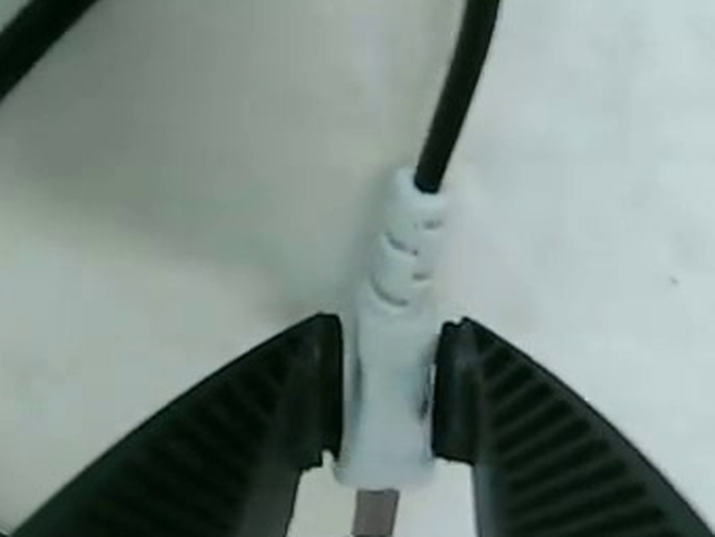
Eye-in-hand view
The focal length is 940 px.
Q1. Along the viewing direction, how far away is point 646,493 (inches)? Roughly is fine.
A1. 4 inches

Q2. What is the distance between the camera and point 630,470 (inches)? Roughly is fine.
A2. 4 inches

Q3. What distance separates point 512,63 from the camera (inches)? Roughly is fine.
A3. 4 inches

Q4. Depth reading at point 418,57 (inches)? Roughly is fine.
A4. 4 inches

Q5. How far from point 512,63 is point 170,154 (inches)? Roughly is fine.
A5. 2 inches

Q6. Where along the depth axis is point 149,212, counting from the camera (inches)? Roughly is fine.
A6. 5 inches

